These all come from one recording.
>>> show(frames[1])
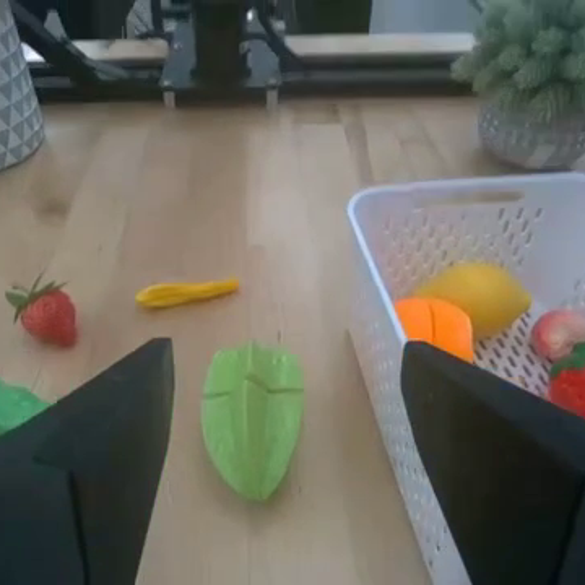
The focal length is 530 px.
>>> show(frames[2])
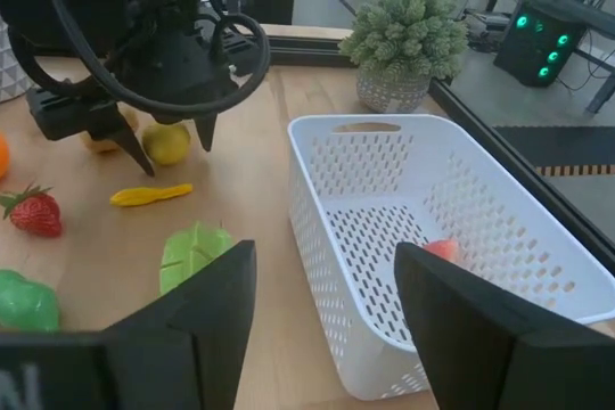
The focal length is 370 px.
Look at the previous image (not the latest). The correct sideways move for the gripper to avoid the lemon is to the left.
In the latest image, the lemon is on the left.
